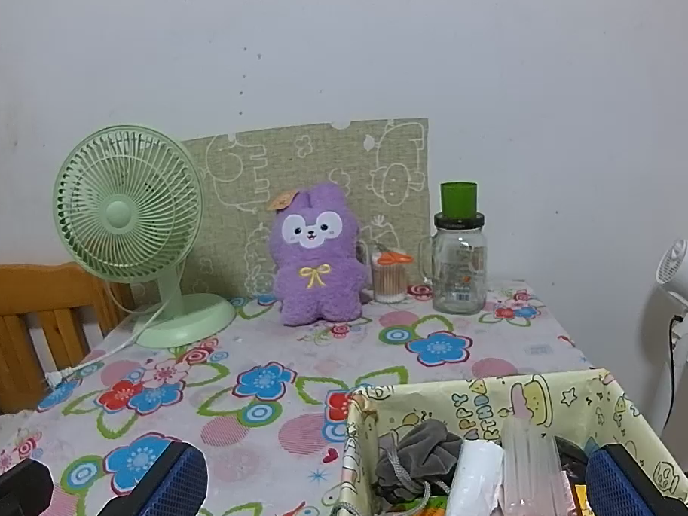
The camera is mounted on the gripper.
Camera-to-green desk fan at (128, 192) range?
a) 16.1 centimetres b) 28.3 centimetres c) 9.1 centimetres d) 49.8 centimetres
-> d
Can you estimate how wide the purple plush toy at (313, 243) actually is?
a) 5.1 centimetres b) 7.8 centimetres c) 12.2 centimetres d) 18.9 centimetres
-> c
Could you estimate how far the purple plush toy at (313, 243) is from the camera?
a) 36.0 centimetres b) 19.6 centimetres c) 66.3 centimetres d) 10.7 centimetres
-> c
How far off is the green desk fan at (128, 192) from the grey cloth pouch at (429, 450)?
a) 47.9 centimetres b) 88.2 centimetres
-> a
